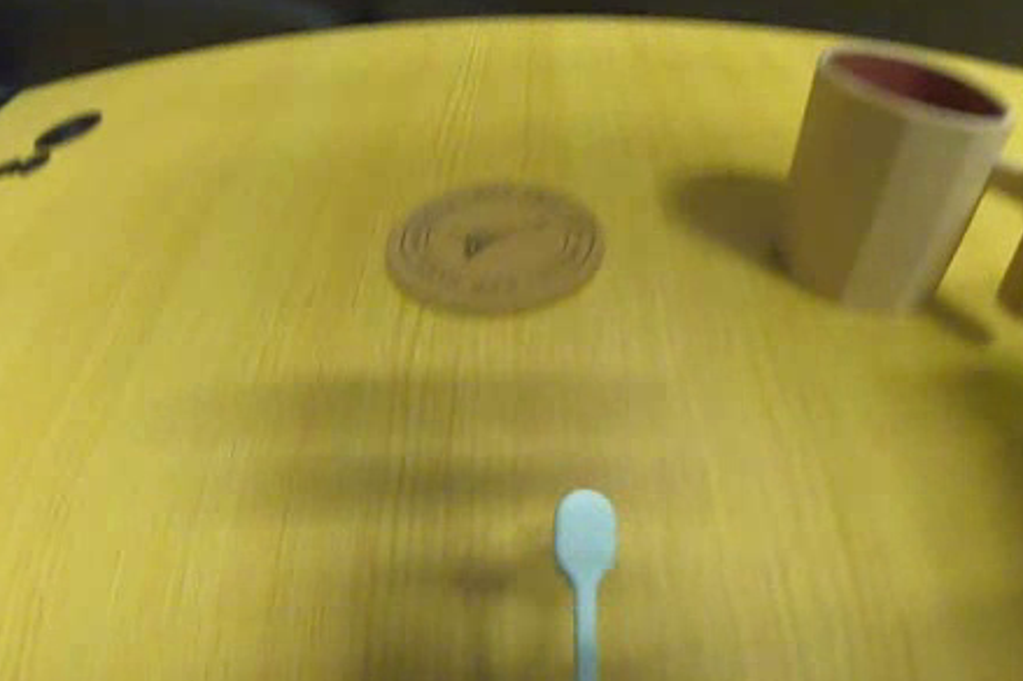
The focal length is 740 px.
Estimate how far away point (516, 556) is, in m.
0.22
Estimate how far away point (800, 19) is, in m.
0.51
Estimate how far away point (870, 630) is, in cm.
20.7
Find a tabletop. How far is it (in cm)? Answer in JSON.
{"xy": [33, 532], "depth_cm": 20.8}
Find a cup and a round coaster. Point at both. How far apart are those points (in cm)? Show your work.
Cup: pixel (884, 178), depth: about 24.3 cm
Round coaster: pixel (495, 248), depth: about 31.1 cm
Difference across the image: about 15.0 cm
Depth difference = 31.1 - 24.3 = 6.8 cm
Total distance = sqrt(difference across the image^2 + depth difference^2) = sqrt(15.0^2 + 6.8^2) = 16.5 cm
